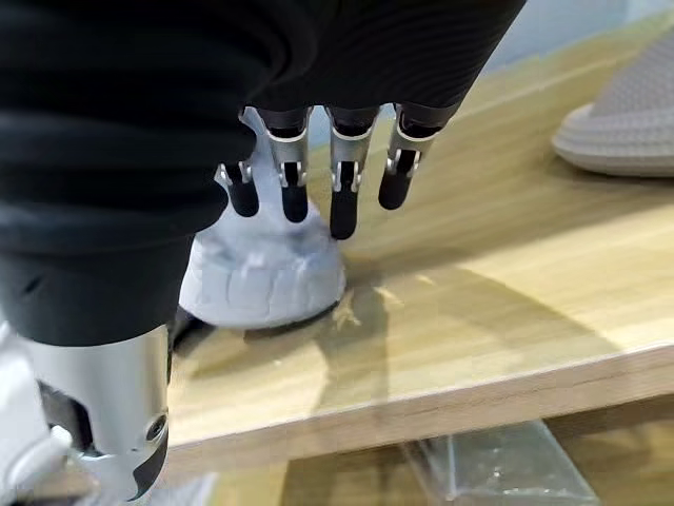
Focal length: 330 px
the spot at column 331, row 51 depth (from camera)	6.7 centimetres.
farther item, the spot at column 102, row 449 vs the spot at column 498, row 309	The spot at column 498, row 309.
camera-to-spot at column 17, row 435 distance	12.0 centimetres.
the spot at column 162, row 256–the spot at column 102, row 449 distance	4.5 centimetres.
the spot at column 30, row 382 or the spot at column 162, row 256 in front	The spot at column 162, row 256.
